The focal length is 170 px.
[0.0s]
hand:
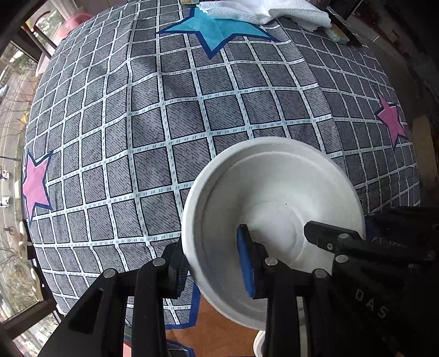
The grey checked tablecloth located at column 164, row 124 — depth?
Around 192 millimetres
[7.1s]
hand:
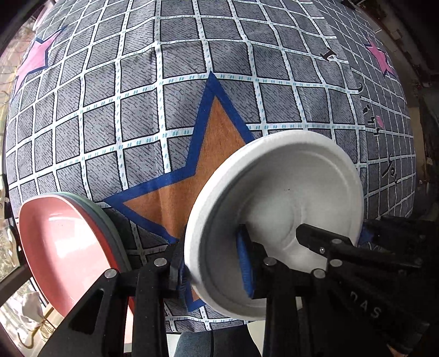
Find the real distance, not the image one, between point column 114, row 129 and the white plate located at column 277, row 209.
Around 172 millimetres
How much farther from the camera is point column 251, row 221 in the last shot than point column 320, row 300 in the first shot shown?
80 millimetres
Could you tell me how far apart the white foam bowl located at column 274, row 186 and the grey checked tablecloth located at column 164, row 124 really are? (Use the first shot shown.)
Around 149 millimetres
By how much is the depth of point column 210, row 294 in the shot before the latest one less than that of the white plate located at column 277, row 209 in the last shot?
41 millimetres
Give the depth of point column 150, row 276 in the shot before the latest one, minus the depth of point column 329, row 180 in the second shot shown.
-38 millimetres
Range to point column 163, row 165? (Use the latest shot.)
Around 155 millimetres
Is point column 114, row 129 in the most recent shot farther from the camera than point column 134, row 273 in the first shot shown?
Yes
